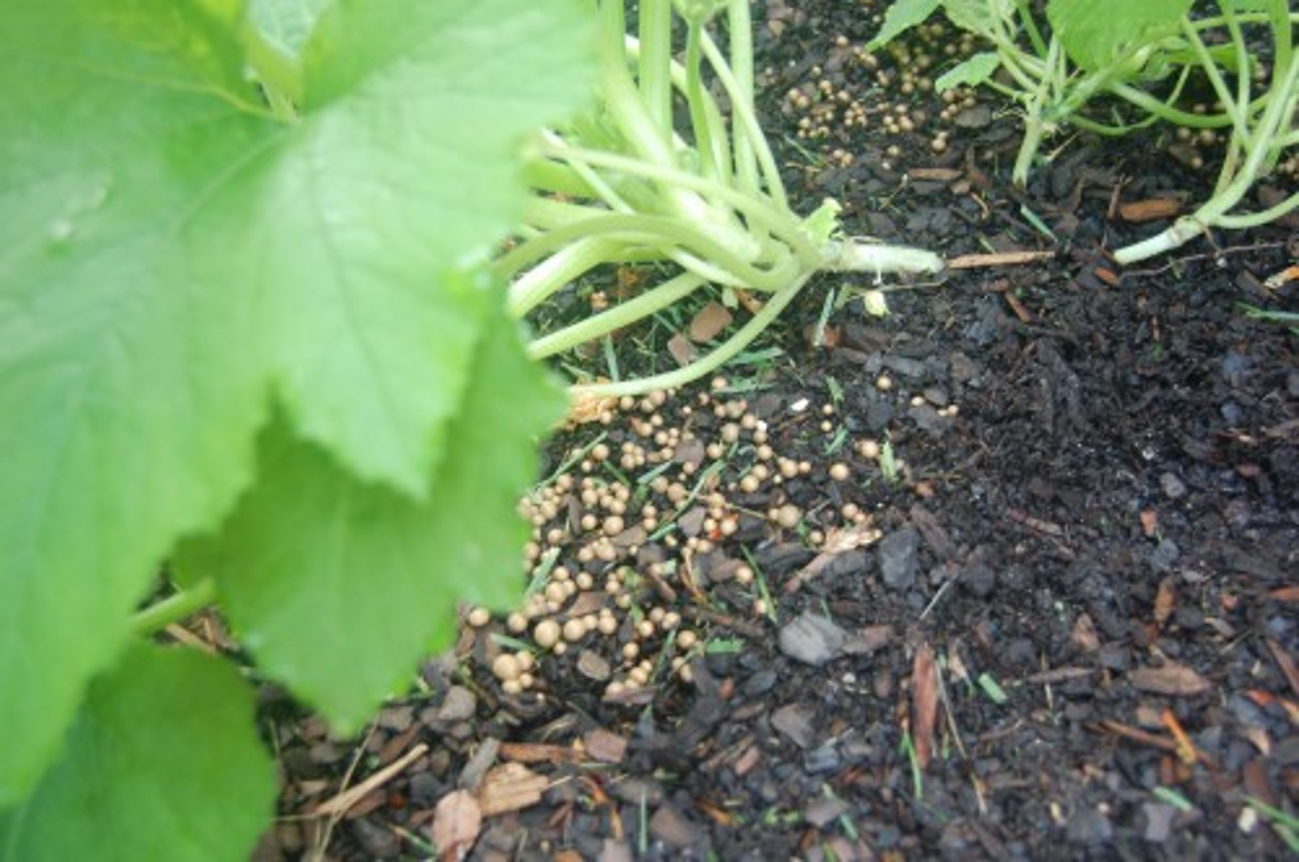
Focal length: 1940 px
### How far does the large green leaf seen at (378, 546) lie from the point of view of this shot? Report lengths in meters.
0.69 meters or so.

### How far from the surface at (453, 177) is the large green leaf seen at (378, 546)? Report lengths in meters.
Around 0.13 meters, point to point.

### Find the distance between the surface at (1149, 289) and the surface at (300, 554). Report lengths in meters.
I'd say 0.46 meters.

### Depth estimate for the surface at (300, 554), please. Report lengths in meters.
Its depth is about 0.69 meters.

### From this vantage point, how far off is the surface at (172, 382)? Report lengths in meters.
Close to 0.66 meters.

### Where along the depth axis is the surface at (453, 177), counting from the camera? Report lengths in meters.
Its depth is about 0.67 meters.

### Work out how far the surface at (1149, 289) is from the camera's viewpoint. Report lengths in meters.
About 0.94 meters.

